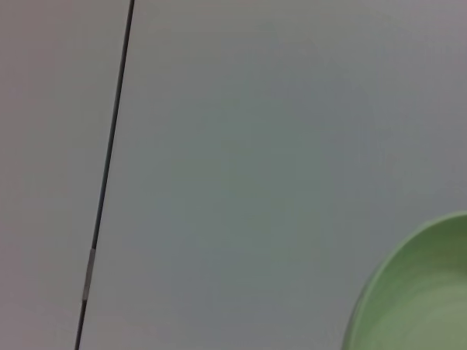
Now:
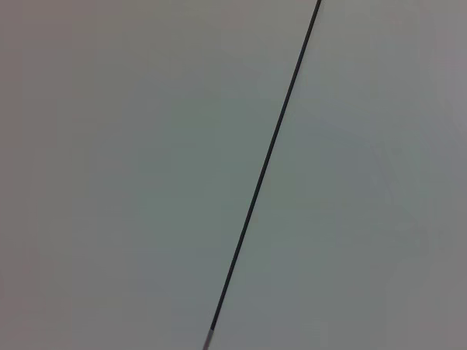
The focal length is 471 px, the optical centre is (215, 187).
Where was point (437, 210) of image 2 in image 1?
[310, 83]
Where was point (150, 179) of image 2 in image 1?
out of view
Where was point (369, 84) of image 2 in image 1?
out of view
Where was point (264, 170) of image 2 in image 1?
[123, 67]
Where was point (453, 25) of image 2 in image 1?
out of view
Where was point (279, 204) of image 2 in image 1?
[145, 103]
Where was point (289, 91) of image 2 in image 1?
out of view
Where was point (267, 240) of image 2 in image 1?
[137, 145]
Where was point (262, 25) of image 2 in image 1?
out of view
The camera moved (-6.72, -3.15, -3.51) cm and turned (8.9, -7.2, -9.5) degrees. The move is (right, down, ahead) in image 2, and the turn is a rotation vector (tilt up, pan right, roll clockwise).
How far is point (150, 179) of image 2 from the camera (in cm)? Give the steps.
In image 1: out of view, so can't triangulate
Depth by eye ≈ 49.4 cm
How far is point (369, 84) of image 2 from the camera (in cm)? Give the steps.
In image 1: out of view, so can't triangulate
Depth by eye ≈ 51.0 cm
